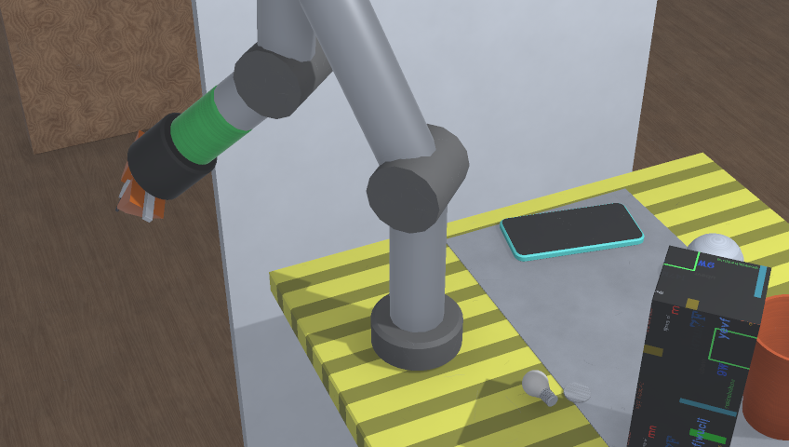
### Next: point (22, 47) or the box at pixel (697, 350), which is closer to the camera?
the box at pixel (697, 350)

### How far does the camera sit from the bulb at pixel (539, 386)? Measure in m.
1.022 meters

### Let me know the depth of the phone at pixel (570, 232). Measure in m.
1.219 meters

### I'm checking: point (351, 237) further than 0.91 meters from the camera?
yes

